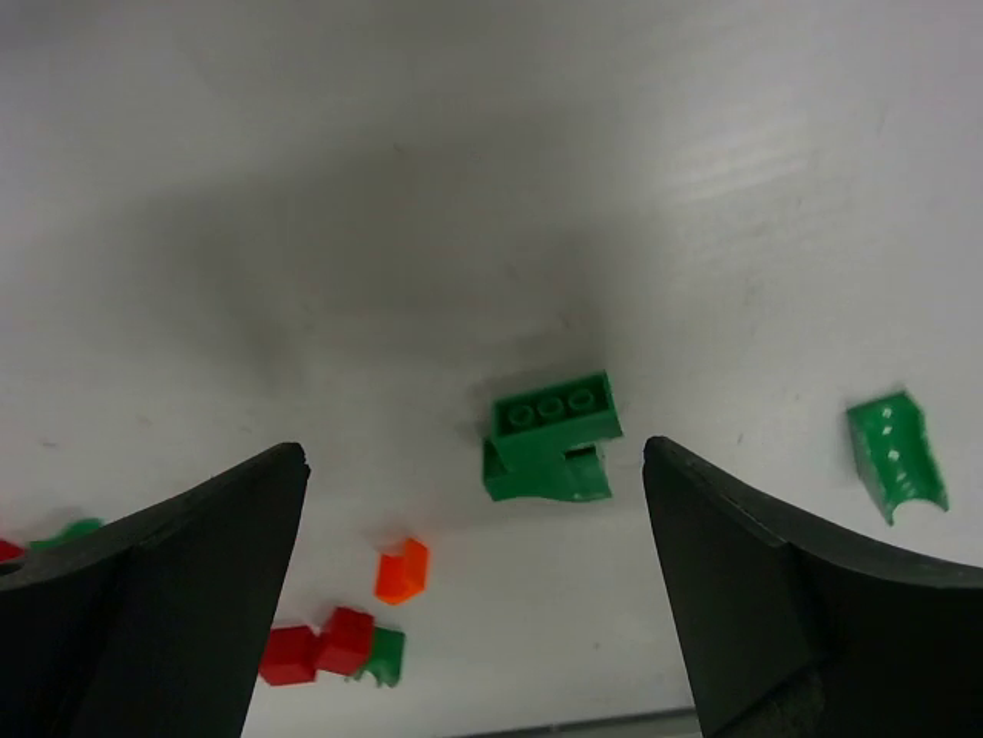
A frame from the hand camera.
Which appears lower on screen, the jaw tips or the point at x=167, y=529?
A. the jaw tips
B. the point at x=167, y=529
B.
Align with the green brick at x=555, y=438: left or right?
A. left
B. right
B.
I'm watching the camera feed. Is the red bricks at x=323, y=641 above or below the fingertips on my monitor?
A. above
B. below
B.
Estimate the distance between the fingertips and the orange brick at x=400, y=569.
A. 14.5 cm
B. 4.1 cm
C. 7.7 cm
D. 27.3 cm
C.
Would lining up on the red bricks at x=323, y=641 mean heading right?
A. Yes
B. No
B.
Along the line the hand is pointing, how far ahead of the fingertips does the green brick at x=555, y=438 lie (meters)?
0.005 m
